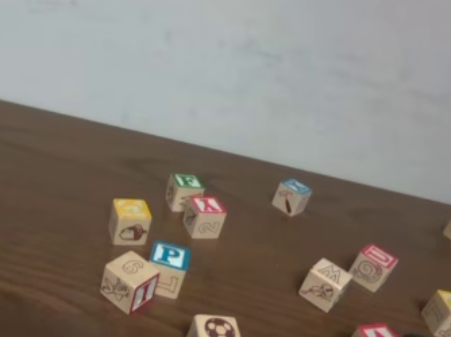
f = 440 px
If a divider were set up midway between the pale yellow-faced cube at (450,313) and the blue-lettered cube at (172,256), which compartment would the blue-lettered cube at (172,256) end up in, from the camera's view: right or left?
left
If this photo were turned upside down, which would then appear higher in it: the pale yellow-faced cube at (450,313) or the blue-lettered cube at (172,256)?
the pale yellow-faced cube
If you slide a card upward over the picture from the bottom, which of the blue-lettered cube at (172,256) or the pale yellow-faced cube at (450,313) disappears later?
the blue-lettered cube
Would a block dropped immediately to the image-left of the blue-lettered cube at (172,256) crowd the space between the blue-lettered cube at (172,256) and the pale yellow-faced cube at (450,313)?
no
